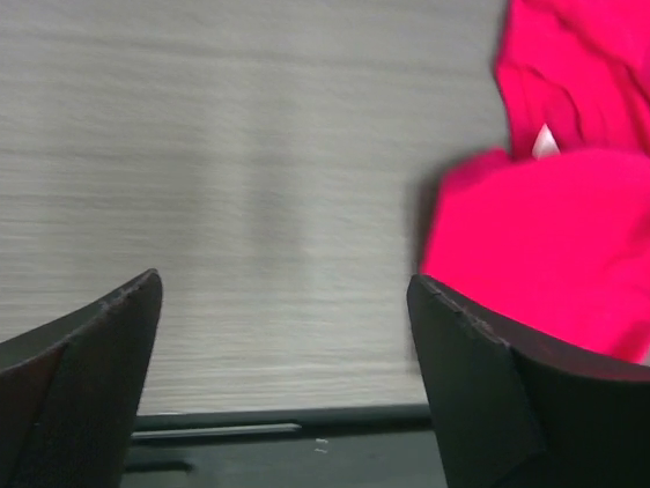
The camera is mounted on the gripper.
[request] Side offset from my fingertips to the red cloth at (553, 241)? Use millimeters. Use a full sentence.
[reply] Relative to the jaws, the side-to-side position of the red cloth at (553, 241) is 190 mm to the right.
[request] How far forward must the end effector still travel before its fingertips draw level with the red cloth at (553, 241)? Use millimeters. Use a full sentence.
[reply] In the gripper's forward direction, the gap from the tips to the red cloth at (553, 241) measures 120 mm.
